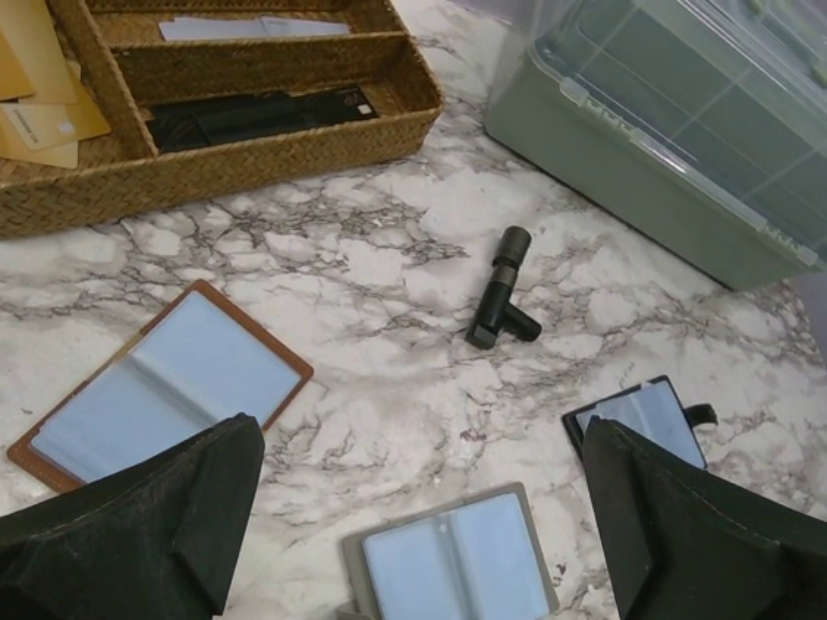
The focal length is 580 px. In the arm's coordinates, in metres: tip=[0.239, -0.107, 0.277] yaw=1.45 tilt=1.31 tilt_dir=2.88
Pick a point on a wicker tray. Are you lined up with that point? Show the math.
Wicker tray: at (135, 69)
Where the gripper would land if it went straight down: (241, 532)
Error right in the picture ≈ -0.119 m
Error up in the picture ≈ 0.294 m
Picture right, in the arm's axes = (cos(yaw), sin(yaw)) = (cos(1.45), sin(1.45)) = (0.121, 0.993)
Picture up, in the arm's axes = (-sin(yaw), cos(yaw)) = (-0.993, 0.121)
Move = error right * picture right + error up * picture up = -0.119 * (0.121, 0.993) + 0.294 * (-0.993, 0.121) = (-0.306, -0.083) m
New position = tip + move = (0.239, -0.107) + (-0.306, -0.083) = (-0.067, -0.190) m
Distance to move = sqrt((-0.306)^2 + (-0.083)^2) = 0.317 m
Lined up (within 0.02 m)? 0.317 >= 0.02, so no
